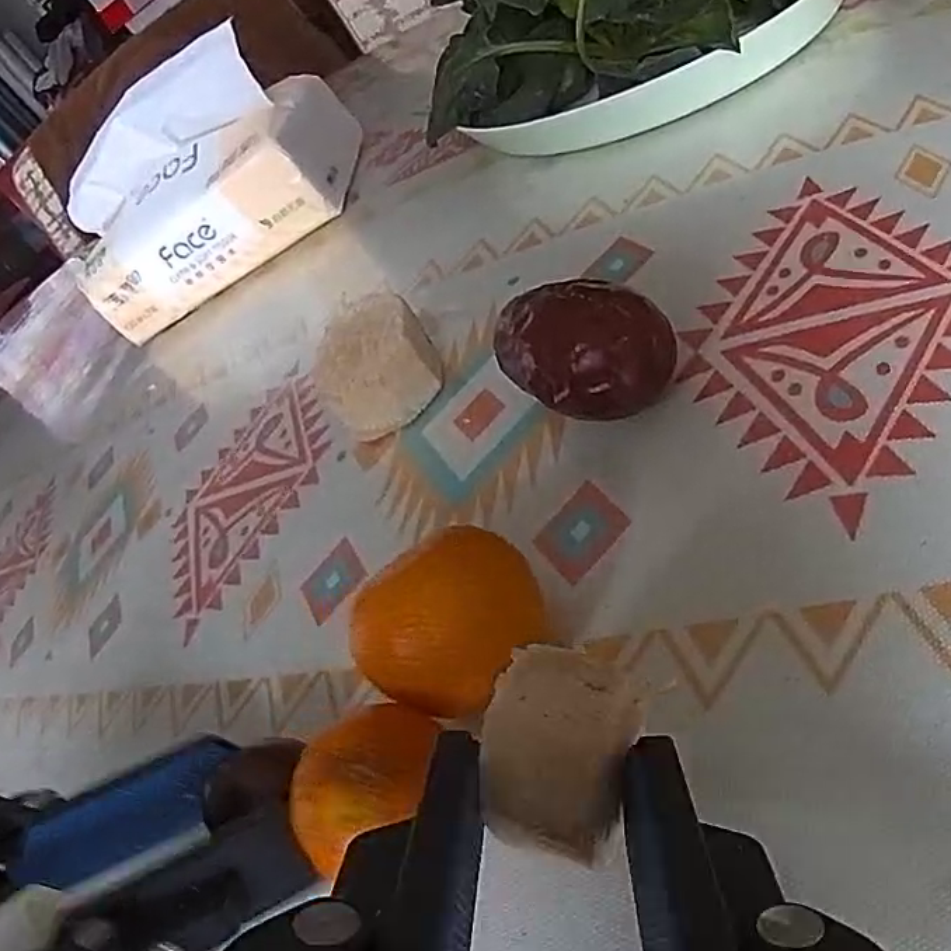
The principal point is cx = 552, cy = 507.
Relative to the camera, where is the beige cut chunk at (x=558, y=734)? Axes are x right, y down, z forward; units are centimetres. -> (0.2, 2.7, 11.4)
